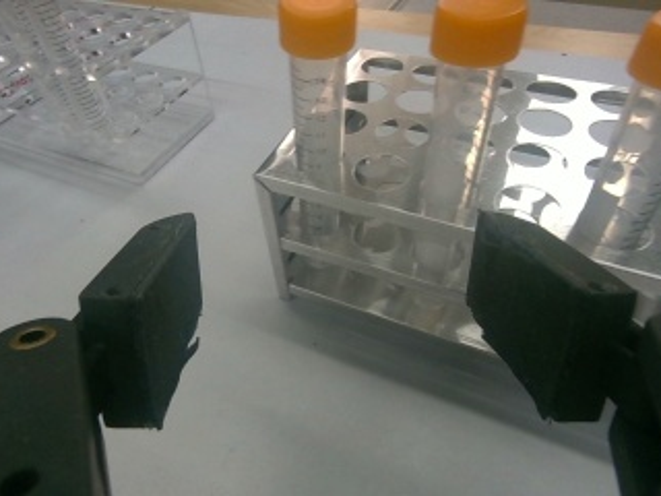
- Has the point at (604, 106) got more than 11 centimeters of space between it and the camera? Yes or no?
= yes
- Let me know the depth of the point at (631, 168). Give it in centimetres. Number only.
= 11.3
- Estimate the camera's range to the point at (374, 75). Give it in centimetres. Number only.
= 19.6
